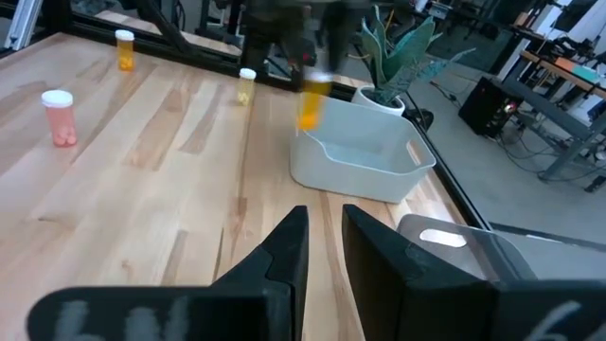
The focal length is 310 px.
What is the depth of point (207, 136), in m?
0.448
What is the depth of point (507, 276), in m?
0.315
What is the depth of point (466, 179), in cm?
233.8
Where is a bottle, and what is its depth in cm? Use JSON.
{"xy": [125, 37], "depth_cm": 49.9}
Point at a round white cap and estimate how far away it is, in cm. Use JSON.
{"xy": [247, 74], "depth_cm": 52.1}
